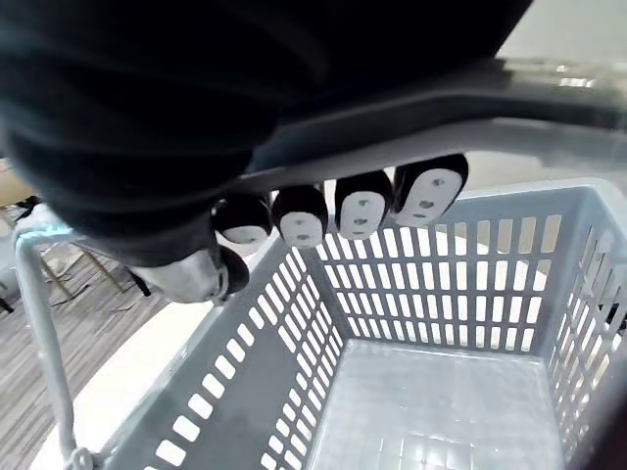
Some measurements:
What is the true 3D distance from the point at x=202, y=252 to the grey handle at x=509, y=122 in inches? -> 3.2
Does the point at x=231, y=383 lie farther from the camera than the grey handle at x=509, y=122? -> Yep
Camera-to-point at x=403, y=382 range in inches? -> 13.0
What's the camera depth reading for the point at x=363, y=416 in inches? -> 12.6
